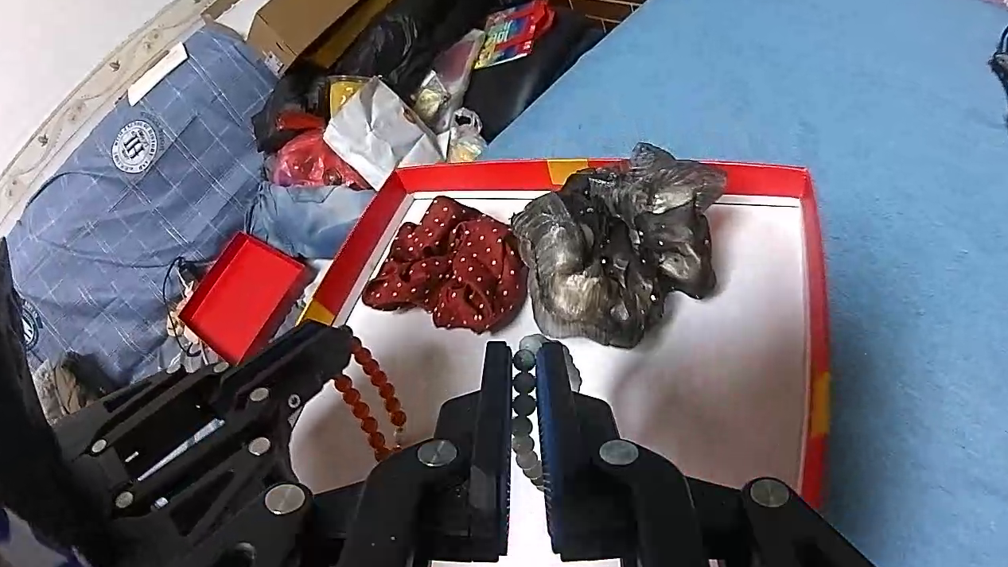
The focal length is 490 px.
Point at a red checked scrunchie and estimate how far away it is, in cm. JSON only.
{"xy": [455, 264], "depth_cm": 24.4}
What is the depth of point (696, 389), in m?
0.20
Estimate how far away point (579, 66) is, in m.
0.42
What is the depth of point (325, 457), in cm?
23.0
